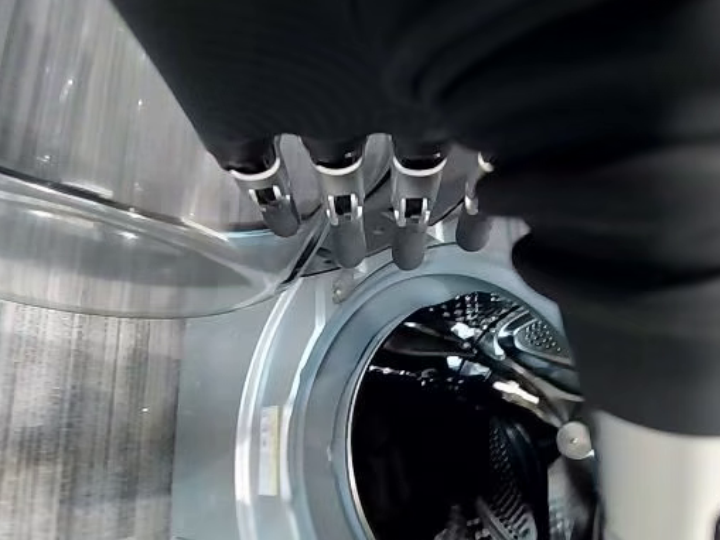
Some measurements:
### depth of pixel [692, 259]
0.061 m

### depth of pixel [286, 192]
0.163 m

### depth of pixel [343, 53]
0.078 m

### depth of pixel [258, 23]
0.075 m

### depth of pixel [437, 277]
0.456 m

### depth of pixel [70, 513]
0.530 m

